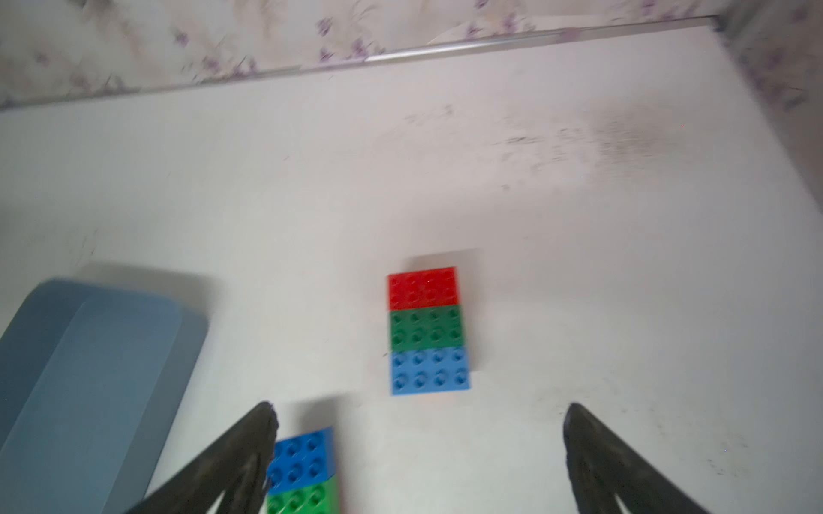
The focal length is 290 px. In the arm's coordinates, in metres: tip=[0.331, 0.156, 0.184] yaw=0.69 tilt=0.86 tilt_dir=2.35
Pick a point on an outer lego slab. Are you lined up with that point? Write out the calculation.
Outer lego slab: at (428, 332)
Going straight down, the gripper lands at: (434, 396)
Offset right in the picture ≈ -0.003 m
Offset up in the picture ≈ 0.047 m
Picture right, in the arm's axes = (cos(yaw), sin(yaw)) = (cos(0.69), sin(0.69)) = (0.771, 0.637)
Picture up, in the arm's axes = (-sin(yaw), cos(yaw)) = (-0.637, 0.771)
Move = offset right × picture right + offset up × picture up = -0.003 × (0.771, 0.637) + 0.047 × (-0.637, 0.771) = (-0.032, 0.034) m
New position = tip + move = (0.331, 0.156) + (-0.032, 0.034) = (0.299, 0.190) m
Distance to move = √((-0.032)² + 0.034²) = 0.047 m
Lined up (within 0.02 m)? 0.047 ≥ 0.02, so no
